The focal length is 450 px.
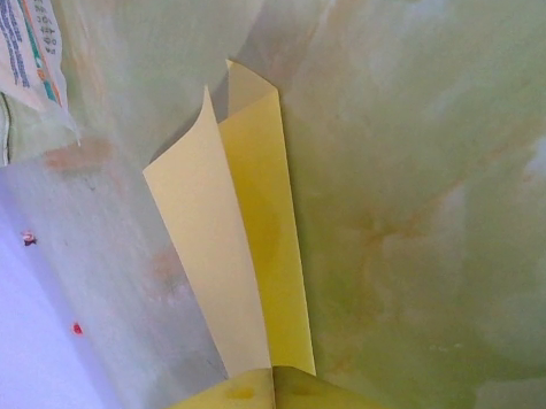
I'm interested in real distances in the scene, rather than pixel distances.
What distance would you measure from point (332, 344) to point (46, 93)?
0.181 metres

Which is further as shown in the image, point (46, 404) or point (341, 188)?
point (46, 404)

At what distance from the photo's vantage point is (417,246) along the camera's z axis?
0.238 ft

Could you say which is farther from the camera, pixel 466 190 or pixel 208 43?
pixel 208 43

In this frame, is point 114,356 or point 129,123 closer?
point 129,123

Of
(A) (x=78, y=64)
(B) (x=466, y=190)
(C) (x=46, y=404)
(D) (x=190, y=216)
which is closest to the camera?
(B) (x=466, y=190)

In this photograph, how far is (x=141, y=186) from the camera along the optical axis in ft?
0.557

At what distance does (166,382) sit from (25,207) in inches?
15.04

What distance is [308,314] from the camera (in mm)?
108

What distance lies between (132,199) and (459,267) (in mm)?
145

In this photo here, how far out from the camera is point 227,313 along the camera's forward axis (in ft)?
0.486

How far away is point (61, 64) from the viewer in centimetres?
17.3

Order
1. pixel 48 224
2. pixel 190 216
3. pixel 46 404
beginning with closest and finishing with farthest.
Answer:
pixel 190 216 < pixel 48 224 < pixel 46 404

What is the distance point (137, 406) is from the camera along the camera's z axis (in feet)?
1.593

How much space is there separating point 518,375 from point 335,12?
2.40 inches

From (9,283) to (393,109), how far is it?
0.796m

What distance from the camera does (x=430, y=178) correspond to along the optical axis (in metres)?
0.066

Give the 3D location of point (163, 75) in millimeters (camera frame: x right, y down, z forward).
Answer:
(-29, -34, 118)

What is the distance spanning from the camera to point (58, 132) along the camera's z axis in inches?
9.70

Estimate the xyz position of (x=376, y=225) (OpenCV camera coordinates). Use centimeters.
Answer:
(1.8, 0.4, 7.8)

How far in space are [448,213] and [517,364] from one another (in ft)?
0.082

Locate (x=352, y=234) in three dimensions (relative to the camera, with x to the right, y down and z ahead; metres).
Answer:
(0.015, 0.006, 0.084)

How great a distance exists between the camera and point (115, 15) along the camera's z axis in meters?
0.128
